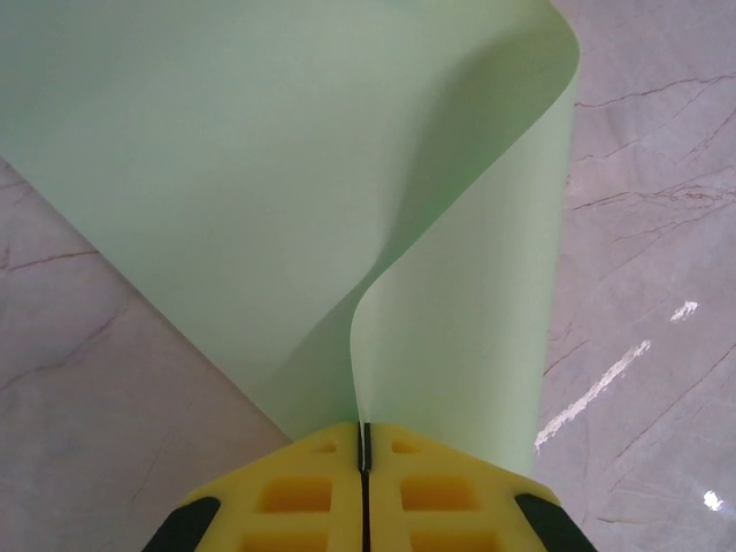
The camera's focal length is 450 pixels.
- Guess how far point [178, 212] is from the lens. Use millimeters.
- 77 millimeters
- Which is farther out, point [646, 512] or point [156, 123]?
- point [646, 512]
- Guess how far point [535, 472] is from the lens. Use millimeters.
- 115 millimeters
